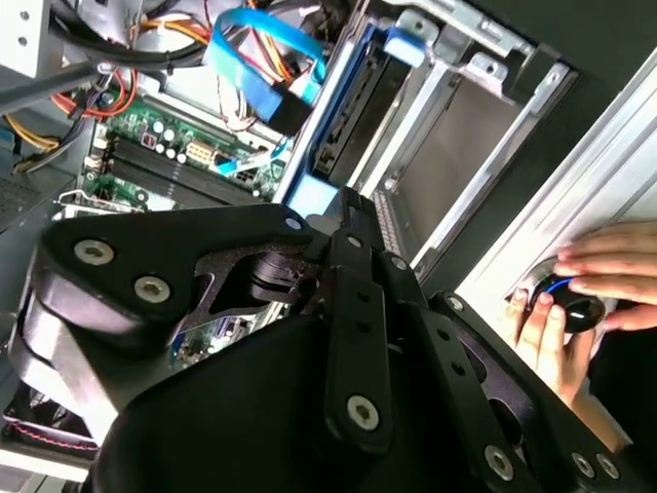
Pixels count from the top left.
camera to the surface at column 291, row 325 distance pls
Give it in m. around 0.085 m
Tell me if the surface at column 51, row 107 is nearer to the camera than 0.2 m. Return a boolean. false
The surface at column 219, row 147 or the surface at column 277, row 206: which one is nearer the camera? the surface at column 277, row 206
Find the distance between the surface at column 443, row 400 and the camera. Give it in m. around 0.076 m
